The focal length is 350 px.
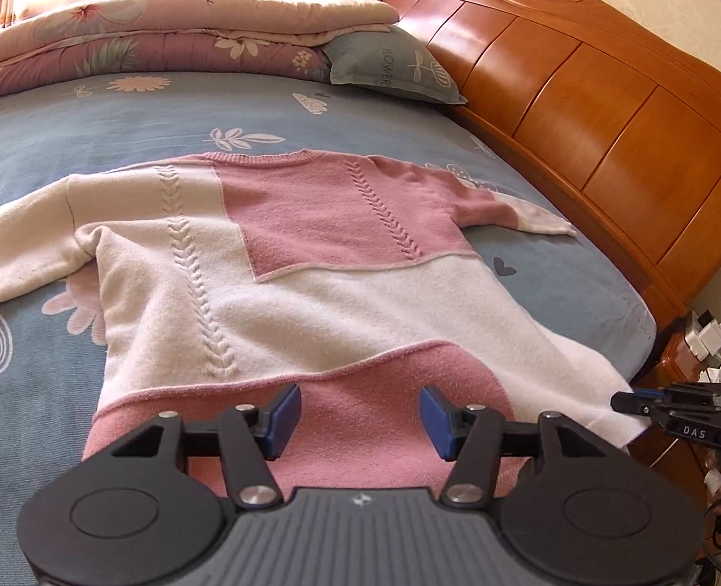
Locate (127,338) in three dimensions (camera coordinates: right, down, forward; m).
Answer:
(-0.156, 0.029, 0.196)

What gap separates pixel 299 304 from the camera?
0.900ft

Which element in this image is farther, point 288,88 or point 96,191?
point 288,88

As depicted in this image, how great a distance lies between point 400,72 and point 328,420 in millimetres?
937

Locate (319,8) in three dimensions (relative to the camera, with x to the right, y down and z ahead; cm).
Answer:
(-11.3, -79.8, 73.8)

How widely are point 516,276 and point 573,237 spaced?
1.054ft

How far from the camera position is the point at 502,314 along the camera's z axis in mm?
346

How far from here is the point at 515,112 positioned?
2.718 feet

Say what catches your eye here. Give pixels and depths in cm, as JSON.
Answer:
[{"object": "blue printed bedsheet", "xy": [412, 127], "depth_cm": 76.9}]

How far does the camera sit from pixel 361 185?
44.1 cm

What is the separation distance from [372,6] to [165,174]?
897 mm

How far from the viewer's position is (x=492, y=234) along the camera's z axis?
1.622 feet

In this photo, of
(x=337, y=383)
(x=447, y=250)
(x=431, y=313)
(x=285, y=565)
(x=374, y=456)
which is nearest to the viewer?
(x=285, y=565)

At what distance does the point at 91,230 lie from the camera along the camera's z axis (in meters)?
0.238

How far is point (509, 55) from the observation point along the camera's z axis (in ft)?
2.667

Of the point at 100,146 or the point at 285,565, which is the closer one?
the point at 285,565

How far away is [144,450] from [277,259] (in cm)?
23.6

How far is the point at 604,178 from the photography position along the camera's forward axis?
654 millimetres
